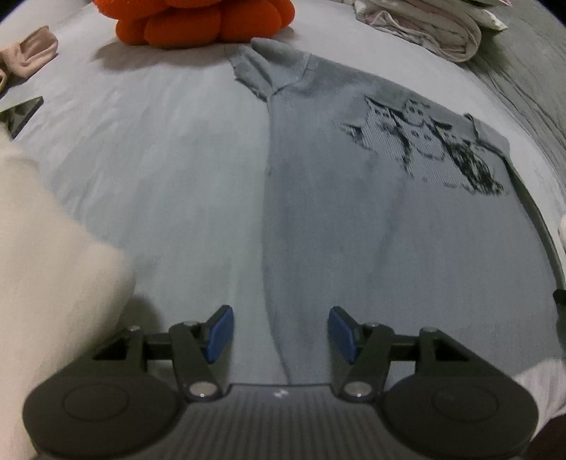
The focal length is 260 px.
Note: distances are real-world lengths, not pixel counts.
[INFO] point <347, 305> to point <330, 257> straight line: 3.6 cm.
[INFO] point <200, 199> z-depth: 18.8 cm.
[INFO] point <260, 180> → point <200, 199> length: 5.0 cm.
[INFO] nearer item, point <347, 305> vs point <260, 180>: Point <347, 305>.
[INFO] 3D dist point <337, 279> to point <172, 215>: 12.4 cm.
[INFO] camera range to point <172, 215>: 17.9 cm.
